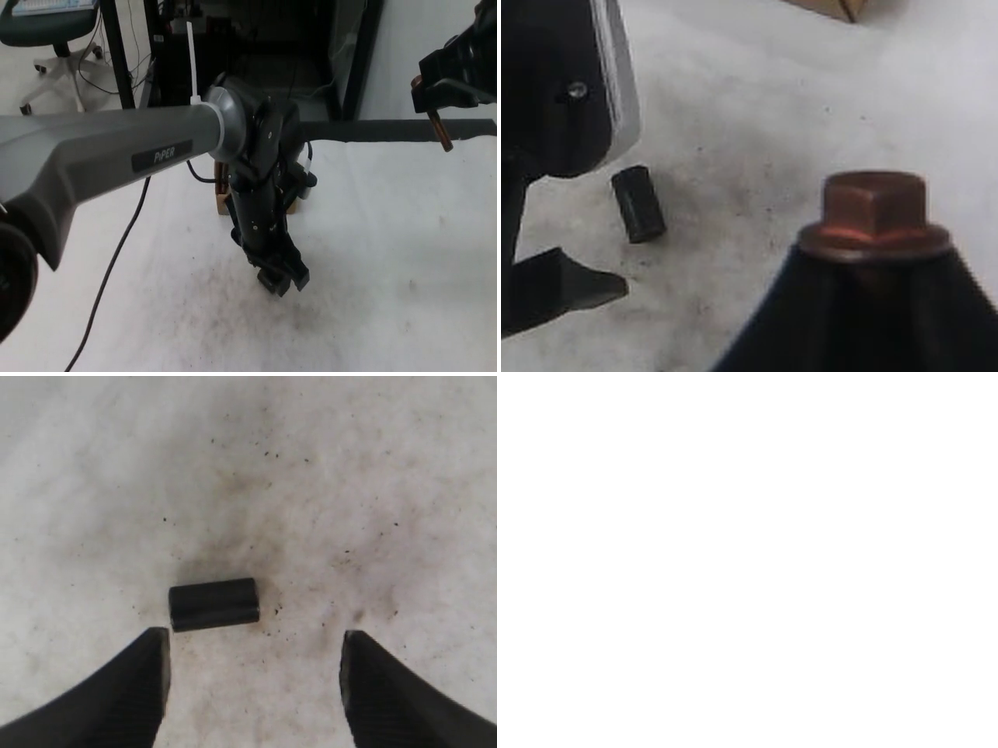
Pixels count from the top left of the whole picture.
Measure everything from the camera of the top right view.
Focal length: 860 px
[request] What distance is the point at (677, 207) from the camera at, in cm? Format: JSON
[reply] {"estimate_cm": 44.1}
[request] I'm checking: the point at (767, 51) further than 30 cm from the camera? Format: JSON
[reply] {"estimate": true}
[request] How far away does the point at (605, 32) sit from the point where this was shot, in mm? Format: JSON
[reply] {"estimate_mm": 261}
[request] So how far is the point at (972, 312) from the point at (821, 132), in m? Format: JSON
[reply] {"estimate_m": 0.337}
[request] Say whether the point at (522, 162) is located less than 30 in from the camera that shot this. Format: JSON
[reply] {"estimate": true}
